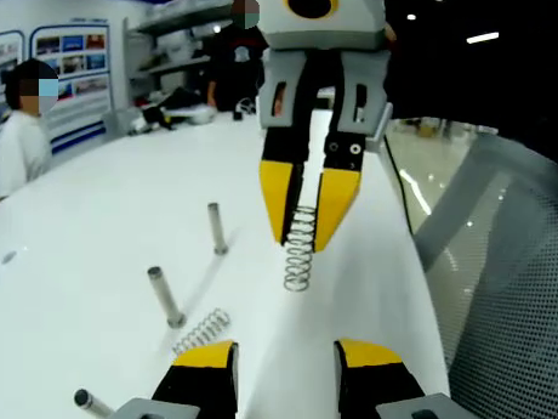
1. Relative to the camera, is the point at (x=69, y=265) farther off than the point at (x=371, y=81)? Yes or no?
Yes
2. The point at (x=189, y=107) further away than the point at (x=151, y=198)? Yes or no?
Yes
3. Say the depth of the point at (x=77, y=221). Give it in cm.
It's roughly 34 cm from the lens.
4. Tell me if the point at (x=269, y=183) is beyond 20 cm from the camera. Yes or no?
No
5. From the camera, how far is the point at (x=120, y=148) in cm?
Approximately 85 cm.
